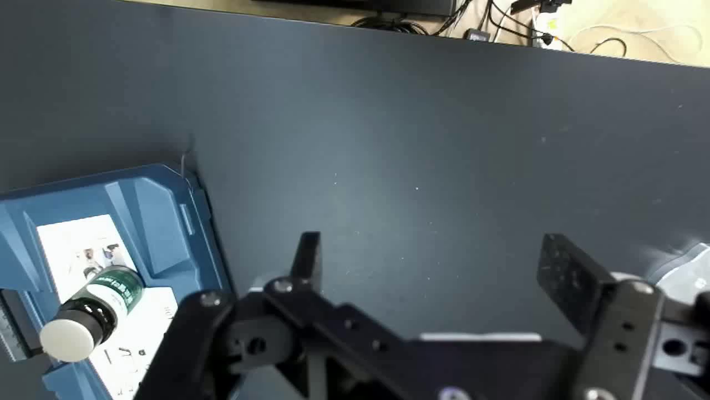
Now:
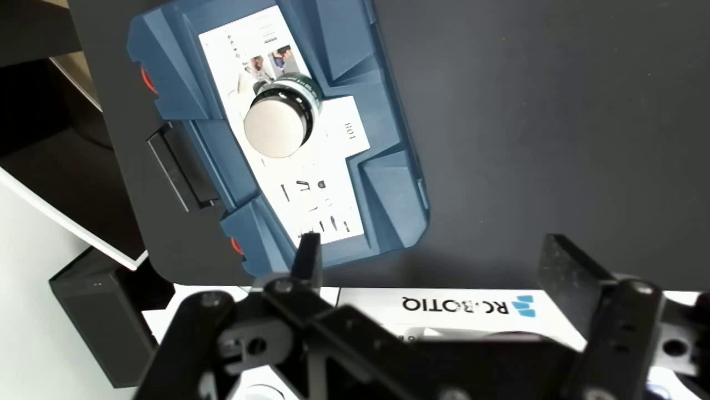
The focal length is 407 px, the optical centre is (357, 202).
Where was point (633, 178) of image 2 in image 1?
hidden
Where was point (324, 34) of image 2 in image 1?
[147, 240]
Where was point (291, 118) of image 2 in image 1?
[82, 335]
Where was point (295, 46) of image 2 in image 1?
[122, 245]
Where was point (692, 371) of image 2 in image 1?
on the gripper
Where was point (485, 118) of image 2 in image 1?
hidden
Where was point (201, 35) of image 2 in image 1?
[38, 227]
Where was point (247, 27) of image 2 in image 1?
[81, 227]
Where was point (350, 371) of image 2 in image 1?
on the gripper
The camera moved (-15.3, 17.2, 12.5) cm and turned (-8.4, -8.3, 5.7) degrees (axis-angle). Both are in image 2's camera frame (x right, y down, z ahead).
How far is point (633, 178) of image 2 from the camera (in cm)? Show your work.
Same point in image 1: hidden, so can't triangulate
Estimated depth: about 57.2 cm
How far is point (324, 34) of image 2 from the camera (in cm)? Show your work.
Same point in image 1: (147, 240)
Lens distortion: small
Without the rotation = (147, 240) rotated by (8.4, 8.3, -5.7) degrees = (219, 196)
Shift in y = 196 - 34 = 162 px
Pixels from centre = 196 - 202 = -6 px
Depth = (focal length * move down - pixels from centre * move ahead) / shift = (407 * 17.2 - (-6) * 12.5) / 162 = (7000.4 - (-75)) / 162 = 7075.4 / 162 = 43.7 cm
